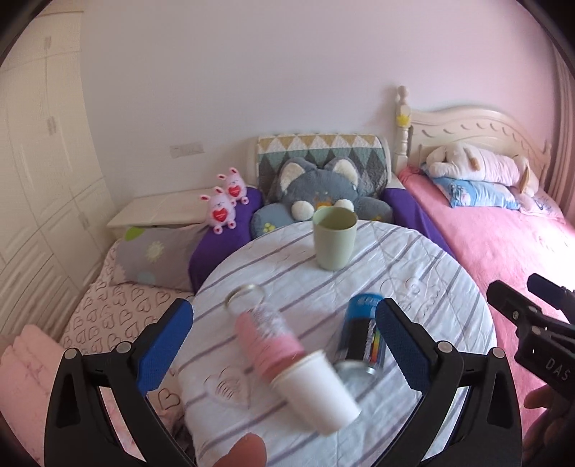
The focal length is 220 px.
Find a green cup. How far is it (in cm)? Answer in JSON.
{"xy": [328, 239], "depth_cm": 36.8}
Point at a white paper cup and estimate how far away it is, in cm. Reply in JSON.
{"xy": [310, 385], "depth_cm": 19.2}
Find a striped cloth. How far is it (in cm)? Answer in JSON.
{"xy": [394, 261], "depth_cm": 40.6}
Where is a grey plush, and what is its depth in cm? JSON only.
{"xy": [318, 187], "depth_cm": 95.0}
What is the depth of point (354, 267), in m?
0.407
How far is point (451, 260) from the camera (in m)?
0.379
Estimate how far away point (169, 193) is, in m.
1.471
